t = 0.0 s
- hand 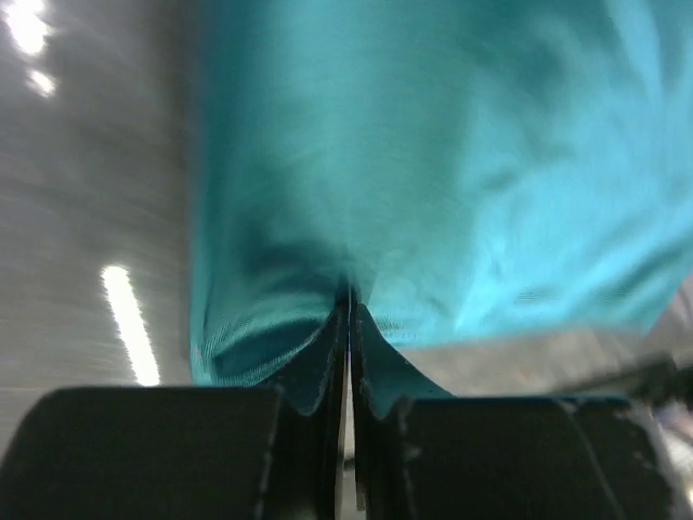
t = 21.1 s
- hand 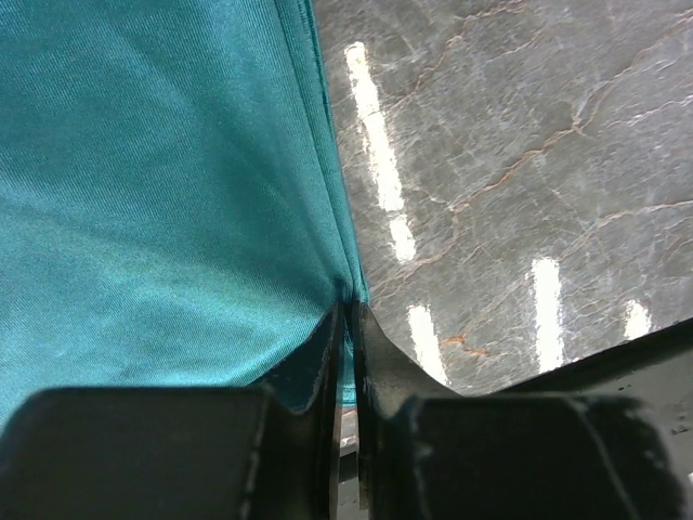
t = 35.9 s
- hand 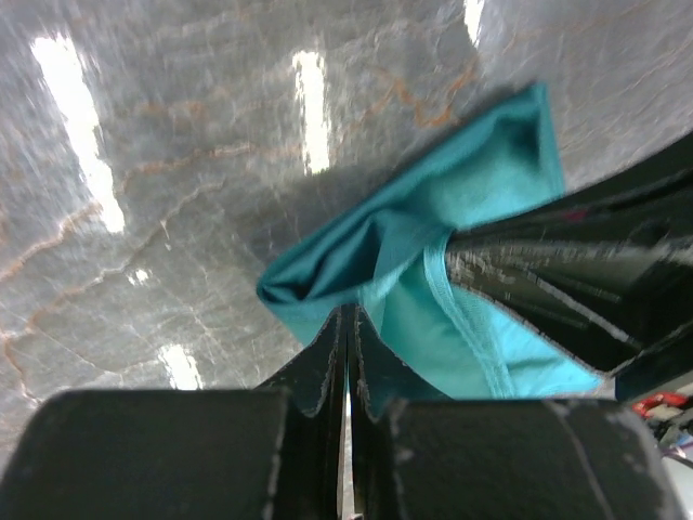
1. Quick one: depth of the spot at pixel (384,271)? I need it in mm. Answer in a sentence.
It's roughly 184 millimetres from the lens.
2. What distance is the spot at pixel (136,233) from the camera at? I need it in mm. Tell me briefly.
153 millimetres from the camera.
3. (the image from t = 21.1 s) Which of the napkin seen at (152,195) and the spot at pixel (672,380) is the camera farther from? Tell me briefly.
the spot at pixel (672,380)
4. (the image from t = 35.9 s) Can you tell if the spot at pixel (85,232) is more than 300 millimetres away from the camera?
No
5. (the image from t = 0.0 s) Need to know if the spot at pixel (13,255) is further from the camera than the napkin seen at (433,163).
No
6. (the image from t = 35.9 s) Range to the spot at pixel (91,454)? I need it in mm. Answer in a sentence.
The camera is 31 millimetres from the spot at pixel (91,454).
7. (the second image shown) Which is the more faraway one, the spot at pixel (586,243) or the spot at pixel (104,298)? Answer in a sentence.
It's the spot at pixel (586,243).
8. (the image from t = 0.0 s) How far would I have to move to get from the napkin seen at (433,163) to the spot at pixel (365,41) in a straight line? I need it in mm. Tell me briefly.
45 millimetres
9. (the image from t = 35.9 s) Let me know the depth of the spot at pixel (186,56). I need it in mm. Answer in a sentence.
I'd estimate 131 millimetres.
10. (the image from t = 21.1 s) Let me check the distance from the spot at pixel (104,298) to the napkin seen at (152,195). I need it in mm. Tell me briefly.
Best guess: 41 millimetres.
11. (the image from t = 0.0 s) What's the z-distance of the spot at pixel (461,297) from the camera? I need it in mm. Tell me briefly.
Maybe 184 millimetres.
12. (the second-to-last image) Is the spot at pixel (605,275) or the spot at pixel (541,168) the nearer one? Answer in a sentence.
The spot at pixel (541,168) is nearer.
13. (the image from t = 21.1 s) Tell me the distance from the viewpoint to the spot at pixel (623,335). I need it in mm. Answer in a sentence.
It's 207 millimetres away.
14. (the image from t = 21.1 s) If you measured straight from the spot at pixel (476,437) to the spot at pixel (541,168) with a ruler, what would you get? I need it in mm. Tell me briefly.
About 146 millimetres.
